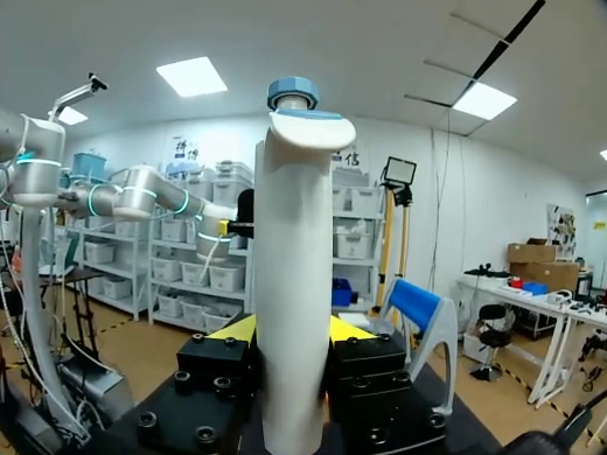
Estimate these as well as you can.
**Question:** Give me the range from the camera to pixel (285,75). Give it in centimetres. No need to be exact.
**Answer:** 204

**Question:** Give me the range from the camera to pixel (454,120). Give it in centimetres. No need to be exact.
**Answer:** 241

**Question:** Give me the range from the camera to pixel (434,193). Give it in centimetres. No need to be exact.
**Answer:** 267

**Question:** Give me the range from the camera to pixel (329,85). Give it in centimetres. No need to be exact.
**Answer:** 218

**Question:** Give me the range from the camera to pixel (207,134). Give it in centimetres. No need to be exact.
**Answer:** 285

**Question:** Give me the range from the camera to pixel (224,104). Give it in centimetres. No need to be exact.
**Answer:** 258

